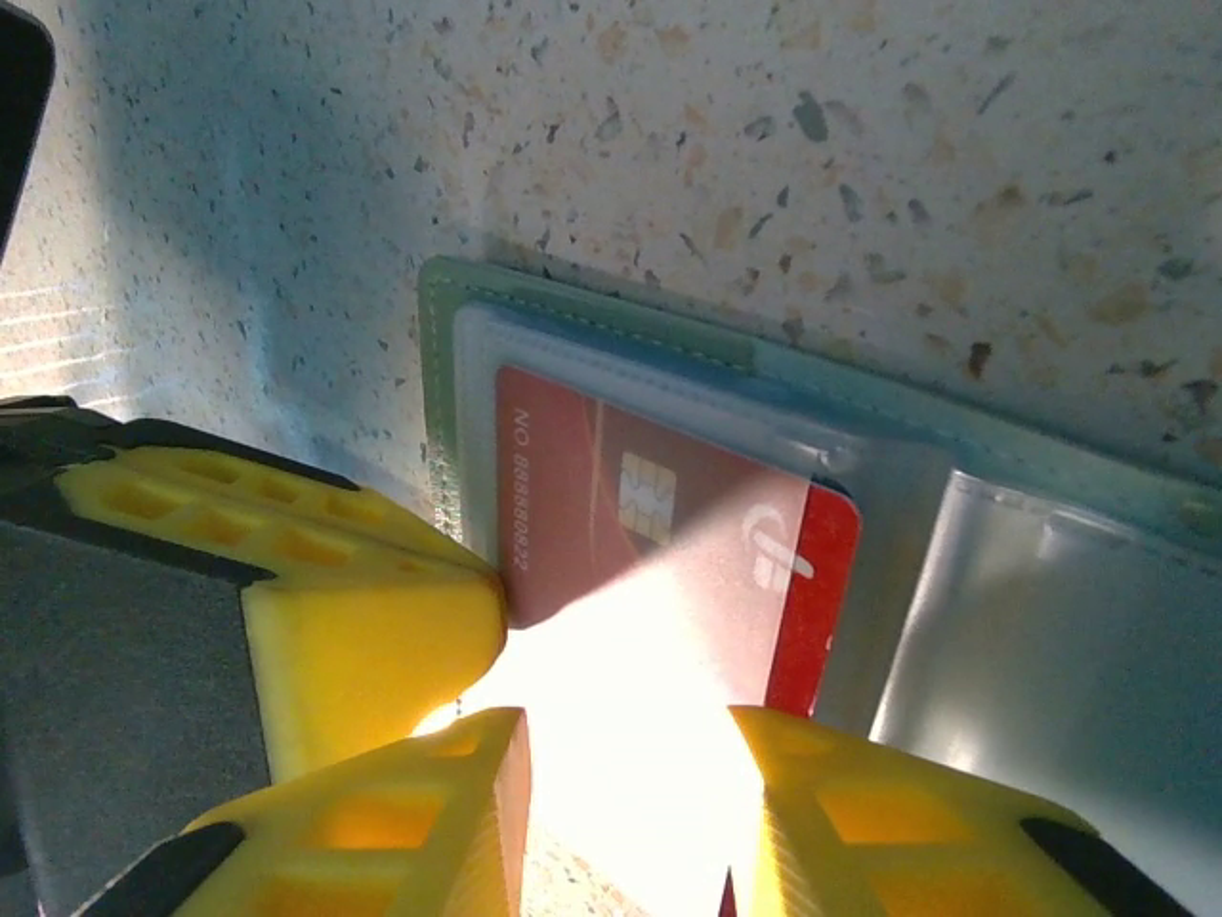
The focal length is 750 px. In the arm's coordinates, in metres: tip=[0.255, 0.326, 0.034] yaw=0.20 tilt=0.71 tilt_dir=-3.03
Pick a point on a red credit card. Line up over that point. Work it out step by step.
Red credit card: at (650, 545)
Spot straight below the gripper: (682, 694)
Gap right in the image ≈ -0.006 m
Gap up in the image ≈ 0.021 m
Image right, in the arm's axes = (cos(yaw), sin(yaw)) = (cos(0.20), sin(0.20)) = (0.980, 0.199)
Image up, in the arm's axes = (-sin(yaw), cos(yaw)) = (-0.199, 0.980)
Move = gap right × image right + gap up × image up = -0.006 × (0.980, 0.199) + 0.021 × (-0.199, 0.980) = (-0.010, 0.019) m
New position = tip + move = (0.255, 0.326) + (-0.010, 0.019) = (0.245, 0.345) m
Distance to move = √((-0.010)² + 0.019²) = 0.021 m
Lined up to begin with (within 0.02 m)? 0.021 ≥ 0.02, so no
